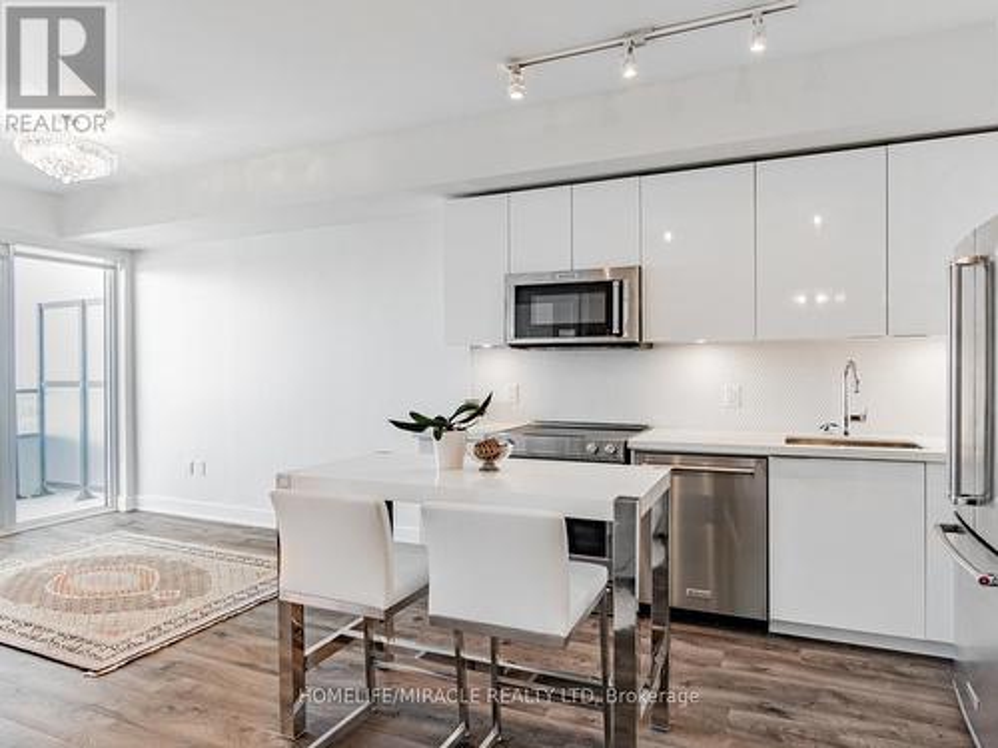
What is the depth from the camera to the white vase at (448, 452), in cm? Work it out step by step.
Opposite edges: (450, 431), (450, 470)
Physical size across the view ≈ 14.3 cm
Size in the image = 470 - 431 = 39 px
Focal length ≈ 640 px
Depth = focal length · physical size / size in the image = 640 · 14.3 / 39 = 234.7 cm
